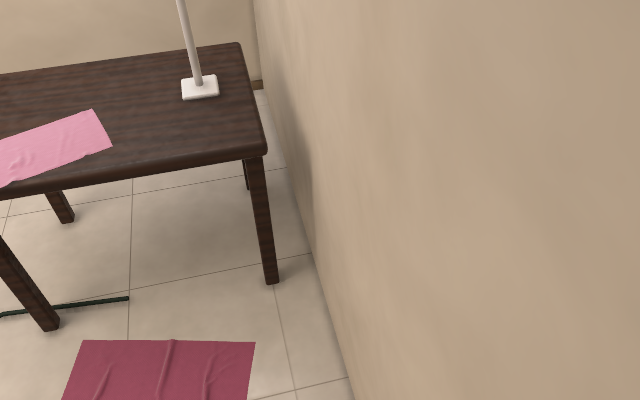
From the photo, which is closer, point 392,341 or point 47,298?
point 392,341

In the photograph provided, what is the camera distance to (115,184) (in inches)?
103.42

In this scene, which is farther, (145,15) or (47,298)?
(145,15)

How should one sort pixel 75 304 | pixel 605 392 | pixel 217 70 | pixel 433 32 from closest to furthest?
1. pixel 605 392
2. pixel 433 32
3. pixel 217 70
4. pixel 75 304

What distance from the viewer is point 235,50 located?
6.610 feet

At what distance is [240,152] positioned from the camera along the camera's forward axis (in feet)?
5.24

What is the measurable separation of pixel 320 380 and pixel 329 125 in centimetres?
100.2

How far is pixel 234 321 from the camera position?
6.683 feet

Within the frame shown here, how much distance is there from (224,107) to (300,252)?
2.661ft

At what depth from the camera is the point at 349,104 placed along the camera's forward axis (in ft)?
3.55

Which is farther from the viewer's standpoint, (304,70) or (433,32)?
(304,70)

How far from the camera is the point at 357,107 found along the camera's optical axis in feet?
3.35

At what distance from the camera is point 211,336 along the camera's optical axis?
1.99m

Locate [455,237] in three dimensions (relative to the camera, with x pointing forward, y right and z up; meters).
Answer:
(0.657, 0.176, -0.049)

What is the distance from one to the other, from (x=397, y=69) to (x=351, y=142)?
15.16 inches

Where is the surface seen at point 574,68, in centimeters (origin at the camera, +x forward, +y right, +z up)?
(37.9, 19.1, 9.9)

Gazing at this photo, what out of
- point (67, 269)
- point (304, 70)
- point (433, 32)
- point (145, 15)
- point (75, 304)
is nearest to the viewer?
point (433, 32)

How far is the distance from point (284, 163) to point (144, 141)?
115.6 centimetres

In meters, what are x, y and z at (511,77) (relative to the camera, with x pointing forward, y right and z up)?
(0.463, 0.175, 0.112)

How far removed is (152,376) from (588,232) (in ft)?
5.95

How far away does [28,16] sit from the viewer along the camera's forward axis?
103.16 inches

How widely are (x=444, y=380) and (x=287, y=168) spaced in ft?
6.41

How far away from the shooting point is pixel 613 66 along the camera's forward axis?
341mm
